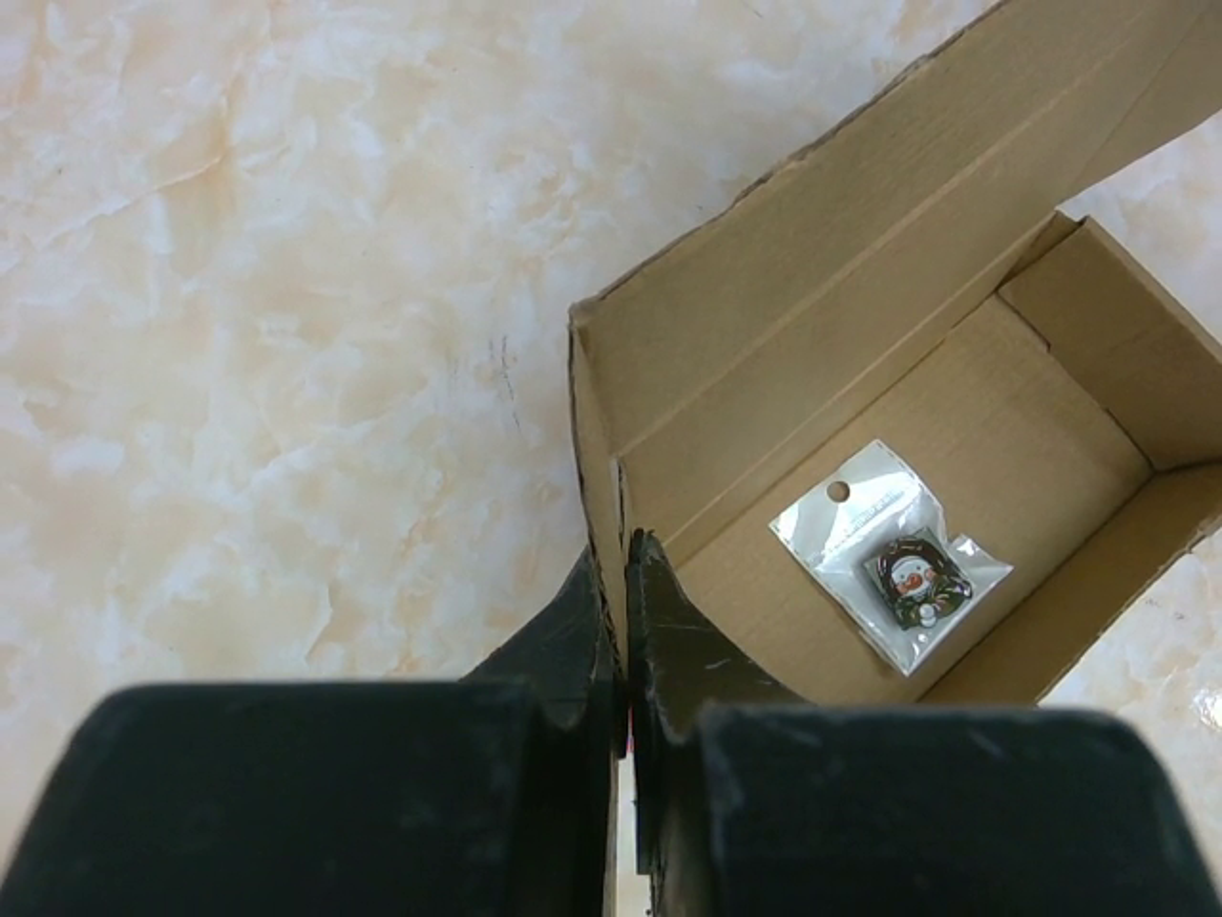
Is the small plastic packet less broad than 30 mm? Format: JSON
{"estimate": false}
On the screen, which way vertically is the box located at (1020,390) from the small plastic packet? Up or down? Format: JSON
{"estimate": "up"}
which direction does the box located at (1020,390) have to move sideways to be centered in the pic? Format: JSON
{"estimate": "left"}
